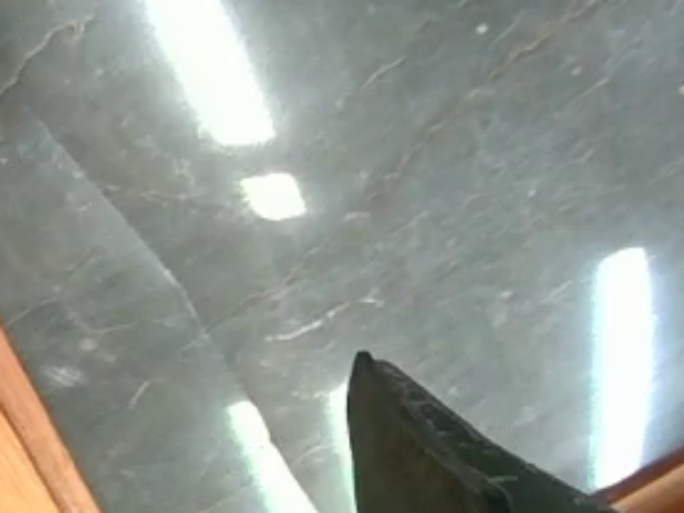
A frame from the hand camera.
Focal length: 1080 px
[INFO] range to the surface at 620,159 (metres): 0.268
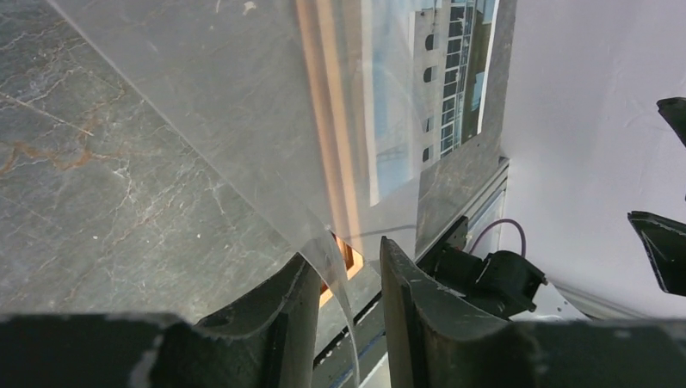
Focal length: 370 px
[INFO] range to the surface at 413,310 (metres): 0.079
